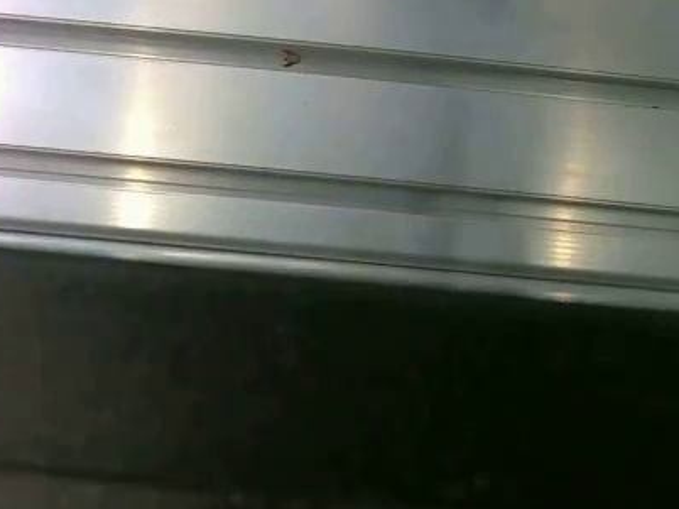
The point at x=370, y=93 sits 20 centimeters from the camera.
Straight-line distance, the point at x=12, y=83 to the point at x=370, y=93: 11 centimeters.
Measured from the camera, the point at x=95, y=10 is 20 centimeters away.
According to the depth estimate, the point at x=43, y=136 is 20 centimeters from the camera.
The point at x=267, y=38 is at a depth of 21 centimeters.
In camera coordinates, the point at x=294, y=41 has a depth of 21 centimeters.
